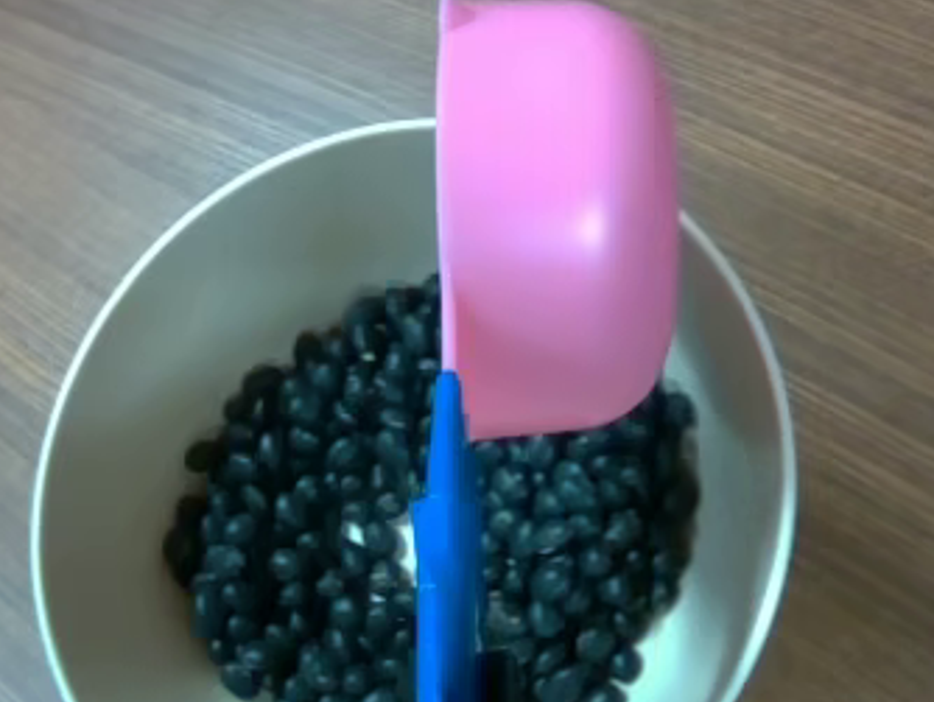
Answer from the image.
**Do you know how wide the pink scoop is, in cm?**
3.5 centimeters

**What's the biggest dimension of the pink scoop, in cm?**
6.8 centimeters

